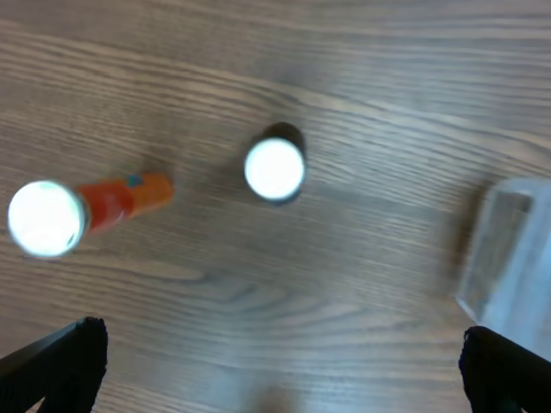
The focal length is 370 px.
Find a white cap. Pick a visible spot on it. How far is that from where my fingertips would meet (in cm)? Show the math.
Where the fingertips would meet: pixel (279, 339), depth ≈ 9.5 cm
White cap: pixel (47, 223), depth ≈ 16.8 cm
Forward = object depth - fingertip depth = 16.8 - 9.5 = 7.3 cm
Right of the fingertips ≈ -10.6 cm
Down from the fingertips ≈ -2.7 cm
Total distance = sqrt(forward^2 + right^2 + down^2) = sqrt(7.3^2 + (-10.6)^2 + (-2.7)^2) = 13.2 cm
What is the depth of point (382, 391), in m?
0.32
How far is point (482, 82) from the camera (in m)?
0.28
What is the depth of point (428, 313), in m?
0.31
